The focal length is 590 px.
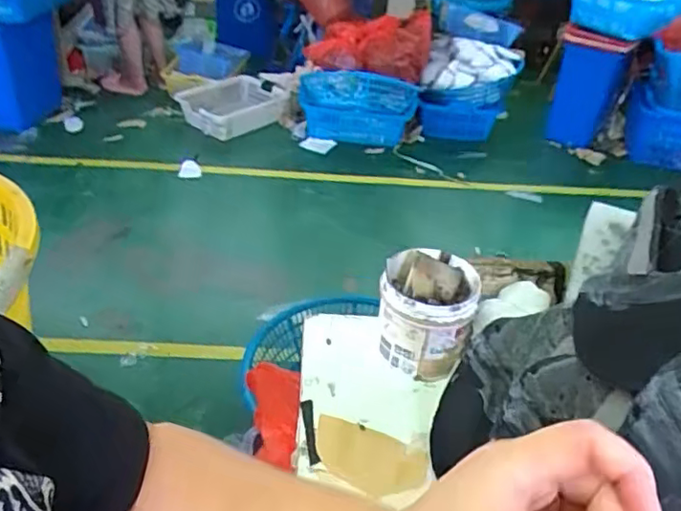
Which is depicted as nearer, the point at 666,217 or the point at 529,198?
the point at 666,217

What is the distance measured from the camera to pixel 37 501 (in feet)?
0.736

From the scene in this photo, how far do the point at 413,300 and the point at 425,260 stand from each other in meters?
0.059

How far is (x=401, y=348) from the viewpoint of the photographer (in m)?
0.576

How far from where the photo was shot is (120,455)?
32.5cm

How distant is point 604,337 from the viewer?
452 mm

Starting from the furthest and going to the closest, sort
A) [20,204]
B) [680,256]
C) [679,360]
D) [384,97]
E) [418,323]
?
[384,97]
[20,204]
[418,323]
[680,256]
[679,360]

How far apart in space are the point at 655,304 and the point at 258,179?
7.756 feet

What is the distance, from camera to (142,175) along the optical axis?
8.877 ft

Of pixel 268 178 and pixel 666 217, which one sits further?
pixel 268 178

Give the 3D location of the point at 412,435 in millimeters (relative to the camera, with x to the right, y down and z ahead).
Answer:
(65, 163, 535)

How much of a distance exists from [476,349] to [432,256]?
103 millimetres

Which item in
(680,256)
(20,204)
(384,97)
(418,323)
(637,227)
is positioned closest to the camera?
(680,256)

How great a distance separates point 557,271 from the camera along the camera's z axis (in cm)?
63.4

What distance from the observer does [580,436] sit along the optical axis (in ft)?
0.774

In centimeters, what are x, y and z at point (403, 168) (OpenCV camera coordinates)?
(28.8, -39.9, 272.8)

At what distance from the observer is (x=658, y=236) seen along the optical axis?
1.458 feet

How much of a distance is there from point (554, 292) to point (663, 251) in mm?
214

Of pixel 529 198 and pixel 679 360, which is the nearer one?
pixel 679 360

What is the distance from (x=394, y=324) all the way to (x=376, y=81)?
7.894 ft

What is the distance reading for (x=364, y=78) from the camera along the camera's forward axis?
2843 mm

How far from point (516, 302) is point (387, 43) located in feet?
8.048

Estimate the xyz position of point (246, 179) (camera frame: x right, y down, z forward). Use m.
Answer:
(-0.424, -0.342, 2.668)
